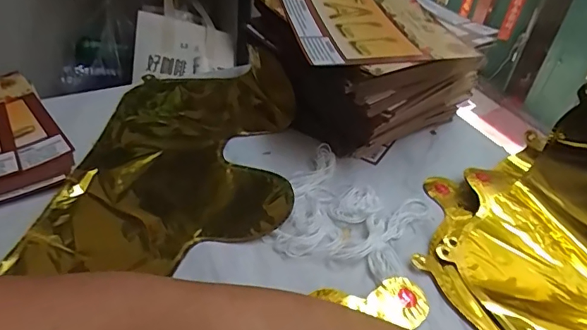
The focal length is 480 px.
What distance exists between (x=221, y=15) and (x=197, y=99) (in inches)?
24.03

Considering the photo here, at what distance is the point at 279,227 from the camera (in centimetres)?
39.6

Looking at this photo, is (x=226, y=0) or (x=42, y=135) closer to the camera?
(x=42, y=135)

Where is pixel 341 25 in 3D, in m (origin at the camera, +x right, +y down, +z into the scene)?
(0.049, -0.140, 0.479)

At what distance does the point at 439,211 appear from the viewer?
43.8 cm

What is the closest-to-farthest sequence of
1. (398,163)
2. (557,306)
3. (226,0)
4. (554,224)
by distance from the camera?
(557,306)
(554,224)
(398,163)
(226,0)

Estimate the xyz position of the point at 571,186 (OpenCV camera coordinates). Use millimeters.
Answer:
(255, 20, 437)

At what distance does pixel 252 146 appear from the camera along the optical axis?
479mm

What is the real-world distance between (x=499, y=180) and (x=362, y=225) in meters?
0.162

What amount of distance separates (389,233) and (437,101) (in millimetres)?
164

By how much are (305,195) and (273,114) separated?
126 mm

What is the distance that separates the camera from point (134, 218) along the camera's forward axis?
1.285ft

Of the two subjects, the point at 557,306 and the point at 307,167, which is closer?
the point at 557,306

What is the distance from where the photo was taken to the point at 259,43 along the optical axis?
50.3 centimetres

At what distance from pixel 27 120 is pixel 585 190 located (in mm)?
514

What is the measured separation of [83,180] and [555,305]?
39.8 centimetres

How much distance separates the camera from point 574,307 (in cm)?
37.0

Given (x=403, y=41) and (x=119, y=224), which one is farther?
(x=403, y=41)

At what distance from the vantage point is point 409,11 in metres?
0.523

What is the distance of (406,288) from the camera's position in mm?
360

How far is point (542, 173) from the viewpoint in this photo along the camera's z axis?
454 millimetres

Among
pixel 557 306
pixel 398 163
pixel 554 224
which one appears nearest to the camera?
pixel 557 306

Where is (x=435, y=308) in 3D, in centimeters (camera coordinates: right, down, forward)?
(10.6, 10.7, 35.5)
